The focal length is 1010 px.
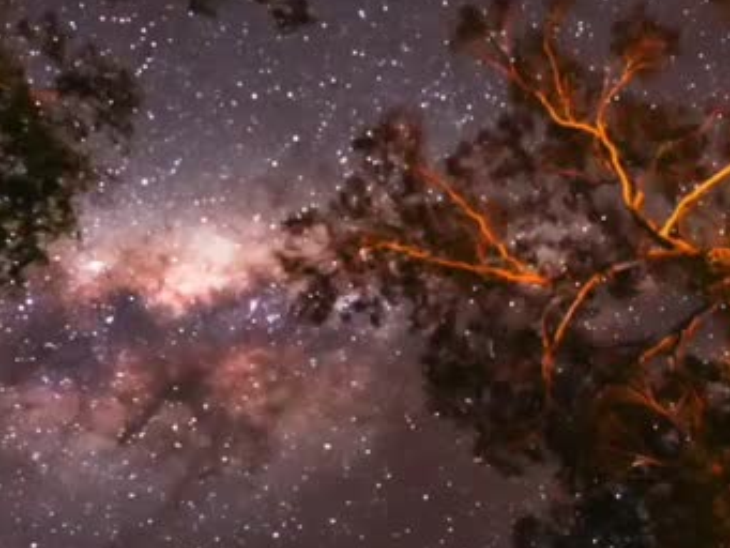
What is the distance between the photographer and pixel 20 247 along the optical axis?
675 centimetres

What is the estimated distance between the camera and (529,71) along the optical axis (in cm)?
835

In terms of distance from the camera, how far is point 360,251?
934cm

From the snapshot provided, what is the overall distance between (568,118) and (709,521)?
11.0 feet

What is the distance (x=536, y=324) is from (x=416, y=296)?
44.9 inches

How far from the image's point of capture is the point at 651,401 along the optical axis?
28.7 feet

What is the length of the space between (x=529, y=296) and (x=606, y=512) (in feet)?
6.97

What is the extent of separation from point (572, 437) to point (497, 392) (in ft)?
2.62

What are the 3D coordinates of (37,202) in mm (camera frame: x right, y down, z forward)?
(-2180, -478, 6682)

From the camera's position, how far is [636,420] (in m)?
9.01

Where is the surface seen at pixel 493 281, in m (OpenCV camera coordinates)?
(1.16, 0.07, 9.11)

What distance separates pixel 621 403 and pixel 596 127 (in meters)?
2.53

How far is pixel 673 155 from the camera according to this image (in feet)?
26.8

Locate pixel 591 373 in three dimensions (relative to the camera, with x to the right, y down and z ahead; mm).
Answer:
(2077, 909, 9231)

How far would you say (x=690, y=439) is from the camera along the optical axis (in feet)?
27.6

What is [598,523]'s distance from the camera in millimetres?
9288

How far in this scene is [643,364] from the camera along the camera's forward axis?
8.92 metres

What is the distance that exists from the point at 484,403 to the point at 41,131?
4876 millimetres
